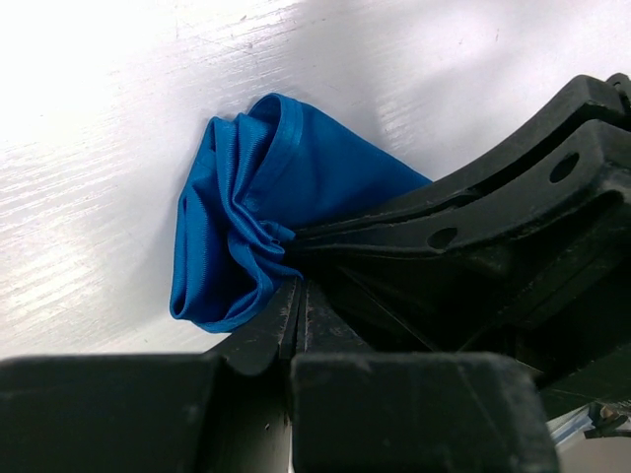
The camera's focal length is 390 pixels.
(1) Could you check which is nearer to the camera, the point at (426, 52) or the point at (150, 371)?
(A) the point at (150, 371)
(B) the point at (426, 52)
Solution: (A) the point at (150, 371)
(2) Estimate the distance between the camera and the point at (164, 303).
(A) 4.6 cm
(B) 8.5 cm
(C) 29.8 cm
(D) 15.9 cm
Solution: (D) 15.9 cm
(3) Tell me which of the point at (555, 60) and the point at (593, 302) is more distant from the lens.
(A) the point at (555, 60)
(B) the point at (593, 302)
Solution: (A) the point at (555, 60)
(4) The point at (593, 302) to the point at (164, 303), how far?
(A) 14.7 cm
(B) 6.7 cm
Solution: (A) 14.7 cm
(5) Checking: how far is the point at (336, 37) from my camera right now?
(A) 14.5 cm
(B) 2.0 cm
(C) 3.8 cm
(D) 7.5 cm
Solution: (A) 14.5 cm
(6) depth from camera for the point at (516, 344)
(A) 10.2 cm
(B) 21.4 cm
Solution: (A) 10.2 cm
